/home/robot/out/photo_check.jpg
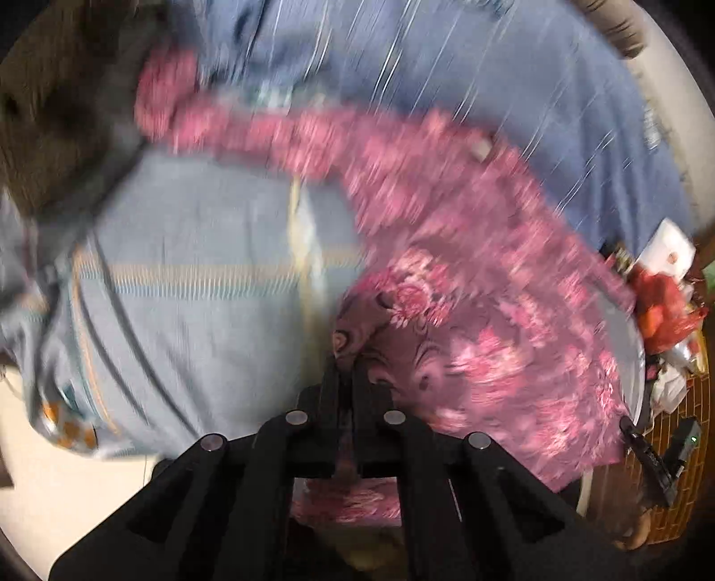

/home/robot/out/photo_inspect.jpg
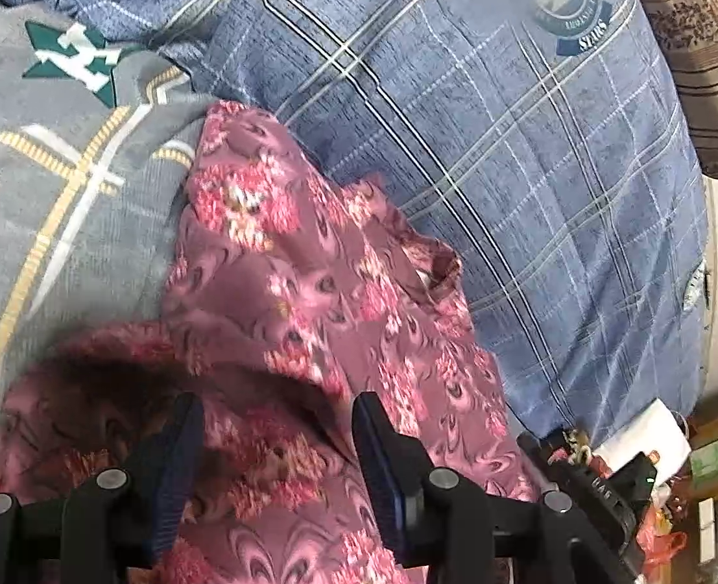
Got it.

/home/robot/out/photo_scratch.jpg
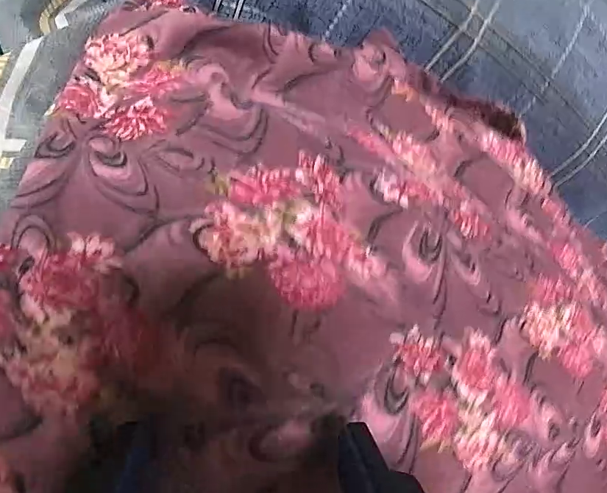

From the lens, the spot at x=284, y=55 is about 0.192 m away.
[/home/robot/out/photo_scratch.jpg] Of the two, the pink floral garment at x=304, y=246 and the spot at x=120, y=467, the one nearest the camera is the spot at x=120, y=467.
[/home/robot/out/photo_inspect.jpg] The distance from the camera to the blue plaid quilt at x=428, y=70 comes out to 0.281 m.
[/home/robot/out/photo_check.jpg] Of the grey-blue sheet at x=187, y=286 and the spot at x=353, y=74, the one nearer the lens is the grey-blue sheet at x=187, y=286.
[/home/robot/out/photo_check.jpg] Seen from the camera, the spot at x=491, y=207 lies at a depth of 0.306 m.
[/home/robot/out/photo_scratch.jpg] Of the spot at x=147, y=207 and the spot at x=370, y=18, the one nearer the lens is the spot at x=147, y=207.
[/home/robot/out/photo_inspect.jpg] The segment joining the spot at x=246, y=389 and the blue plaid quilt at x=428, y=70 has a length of 0.270 m.
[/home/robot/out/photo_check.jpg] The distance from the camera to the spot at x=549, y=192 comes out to 0.432 m.
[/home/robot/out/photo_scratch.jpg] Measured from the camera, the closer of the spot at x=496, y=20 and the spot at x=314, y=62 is the spot at x=314, y=62.
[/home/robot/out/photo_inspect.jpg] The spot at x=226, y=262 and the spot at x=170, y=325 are 0.038 m apart.
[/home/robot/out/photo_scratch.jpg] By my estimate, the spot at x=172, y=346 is 0.115 m from the camera.
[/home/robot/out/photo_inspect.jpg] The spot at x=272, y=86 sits 0.269 m from the camera.
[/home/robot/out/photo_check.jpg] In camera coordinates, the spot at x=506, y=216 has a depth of 0.308 m.
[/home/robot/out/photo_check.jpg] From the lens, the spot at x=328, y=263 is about 0.211 m away.
